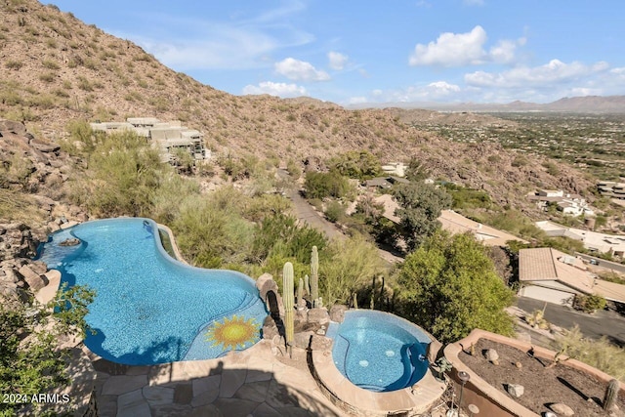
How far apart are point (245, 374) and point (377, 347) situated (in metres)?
4.66

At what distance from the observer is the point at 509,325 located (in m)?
10.8

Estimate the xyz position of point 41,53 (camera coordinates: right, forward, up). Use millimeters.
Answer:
(-31856, 36469, 18253)

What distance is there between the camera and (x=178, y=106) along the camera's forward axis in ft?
143

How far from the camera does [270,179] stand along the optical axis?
1238 inches

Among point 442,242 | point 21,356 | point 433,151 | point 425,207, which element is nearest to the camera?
point 21,356

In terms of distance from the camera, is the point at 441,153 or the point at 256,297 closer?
the point at 256,297

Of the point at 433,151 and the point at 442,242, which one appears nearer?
the point at 442,242

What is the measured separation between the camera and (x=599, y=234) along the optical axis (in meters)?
35.3

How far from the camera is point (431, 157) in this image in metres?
59.4

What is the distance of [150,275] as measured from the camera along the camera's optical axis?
46.1ft

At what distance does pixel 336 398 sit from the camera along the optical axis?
8.11 meters

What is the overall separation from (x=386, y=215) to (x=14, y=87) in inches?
1549

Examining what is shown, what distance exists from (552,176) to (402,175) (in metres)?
36.3

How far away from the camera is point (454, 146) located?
67438 mm

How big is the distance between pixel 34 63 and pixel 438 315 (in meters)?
47.6

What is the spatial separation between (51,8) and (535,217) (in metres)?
74.1

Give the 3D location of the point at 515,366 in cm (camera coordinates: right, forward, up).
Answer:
(519, 794, -405)

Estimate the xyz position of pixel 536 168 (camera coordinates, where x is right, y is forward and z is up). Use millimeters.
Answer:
(46326, 64125, 8276)

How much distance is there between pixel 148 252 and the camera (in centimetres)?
1577

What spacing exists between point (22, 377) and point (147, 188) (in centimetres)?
1739

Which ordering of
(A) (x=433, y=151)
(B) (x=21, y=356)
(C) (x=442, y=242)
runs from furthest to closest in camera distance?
(A) (x=433, y=151)
(C) (x=442, y=242)
(B) (x=21, y=356)

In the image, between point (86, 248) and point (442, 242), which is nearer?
point (442, 242)
